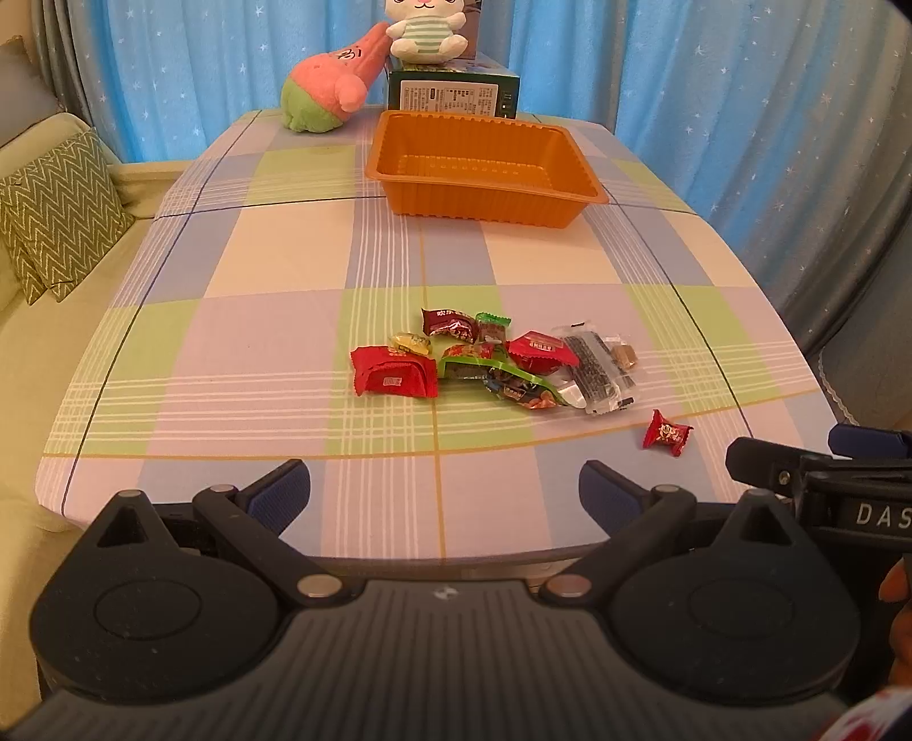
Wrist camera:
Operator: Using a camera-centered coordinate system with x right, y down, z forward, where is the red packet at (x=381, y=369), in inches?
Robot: (-1.8, 0.2, 11.9)
